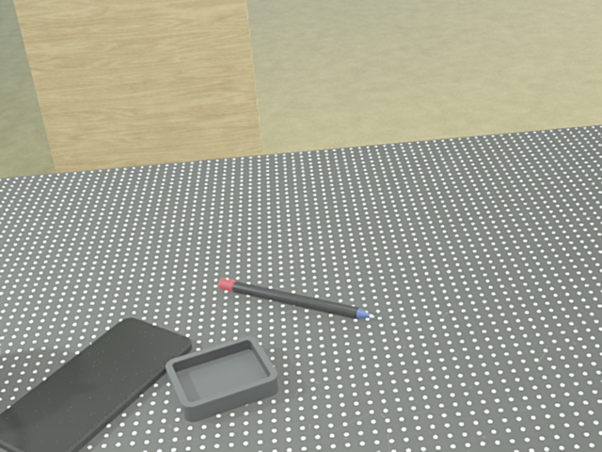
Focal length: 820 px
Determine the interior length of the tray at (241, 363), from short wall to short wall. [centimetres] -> 6.5
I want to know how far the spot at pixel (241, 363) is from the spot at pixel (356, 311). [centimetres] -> 10.9
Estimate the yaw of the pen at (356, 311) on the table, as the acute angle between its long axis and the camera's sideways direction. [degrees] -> 26
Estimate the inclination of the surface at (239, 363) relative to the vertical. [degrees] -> 90
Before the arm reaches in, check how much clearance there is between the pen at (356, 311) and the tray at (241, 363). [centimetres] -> 6.5
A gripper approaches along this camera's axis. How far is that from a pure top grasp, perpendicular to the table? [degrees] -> 60
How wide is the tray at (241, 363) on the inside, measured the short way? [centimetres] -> 5.1
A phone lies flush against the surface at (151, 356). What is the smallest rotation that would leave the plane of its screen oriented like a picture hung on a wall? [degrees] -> 90
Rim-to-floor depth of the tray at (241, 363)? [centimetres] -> 1.0
